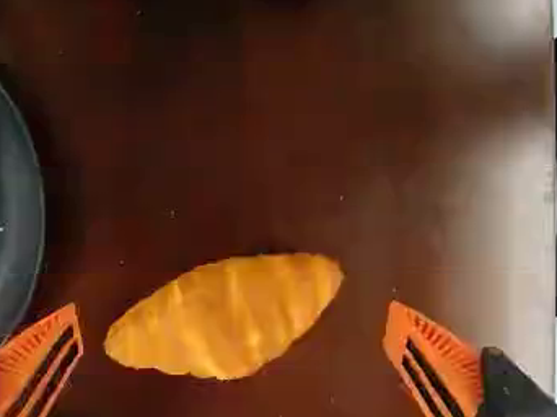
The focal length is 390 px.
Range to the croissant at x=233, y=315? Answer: 0.201 m
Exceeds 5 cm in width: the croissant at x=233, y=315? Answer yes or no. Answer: yes
